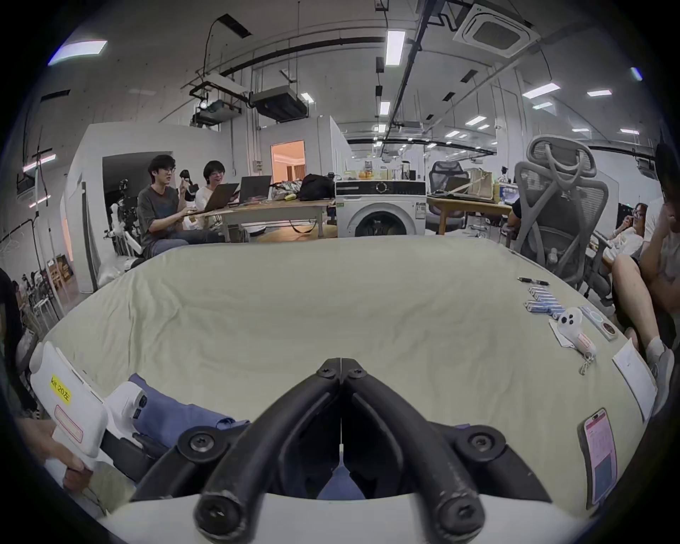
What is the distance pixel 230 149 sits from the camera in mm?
4825

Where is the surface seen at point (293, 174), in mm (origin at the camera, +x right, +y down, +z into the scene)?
(-1526, -3204, 5967)

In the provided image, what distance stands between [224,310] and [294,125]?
655.7 centimetres

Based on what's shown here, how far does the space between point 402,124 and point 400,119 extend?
206 millimetres

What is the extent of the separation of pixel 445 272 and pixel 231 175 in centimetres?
651.4

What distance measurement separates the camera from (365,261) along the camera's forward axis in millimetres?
649

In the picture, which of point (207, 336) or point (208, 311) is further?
point (208, 311)

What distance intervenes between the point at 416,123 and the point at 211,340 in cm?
900.3

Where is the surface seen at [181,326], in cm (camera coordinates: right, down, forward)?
(-34.7, 11.9, 34.1)

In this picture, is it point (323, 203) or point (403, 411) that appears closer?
point (403, 411)

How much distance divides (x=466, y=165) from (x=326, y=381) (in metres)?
8.972

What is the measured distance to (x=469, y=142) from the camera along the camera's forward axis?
230.60 inches

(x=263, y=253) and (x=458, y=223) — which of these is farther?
(x=458, y=223)

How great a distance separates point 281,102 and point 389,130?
4.421 m

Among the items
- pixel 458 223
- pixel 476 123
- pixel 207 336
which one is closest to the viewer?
pixel 207 336

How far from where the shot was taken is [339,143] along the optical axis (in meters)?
5.951

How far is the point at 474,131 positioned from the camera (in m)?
5.437

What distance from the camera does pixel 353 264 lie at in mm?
627

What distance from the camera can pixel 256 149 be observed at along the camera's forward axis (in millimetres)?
5206

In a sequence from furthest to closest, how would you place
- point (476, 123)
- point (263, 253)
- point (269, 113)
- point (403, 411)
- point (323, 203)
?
point (476, 123)
point (269, 113)
point (323, 203)
point (263, 253)
point (403, 411)

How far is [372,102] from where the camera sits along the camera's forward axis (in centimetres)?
557.0

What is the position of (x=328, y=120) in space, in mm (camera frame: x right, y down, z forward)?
(-331, -4552, 4937)

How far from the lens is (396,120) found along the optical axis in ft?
20.490
